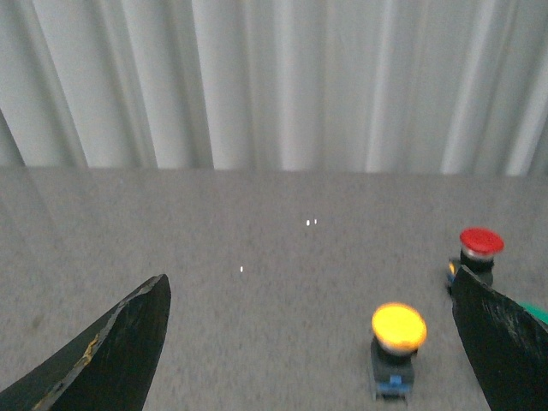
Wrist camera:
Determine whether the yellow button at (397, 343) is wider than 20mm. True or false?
True
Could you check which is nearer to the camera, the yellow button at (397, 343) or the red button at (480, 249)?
The yellow button
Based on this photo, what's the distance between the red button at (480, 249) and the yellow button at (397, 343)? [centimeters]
Roughly 14.4cm
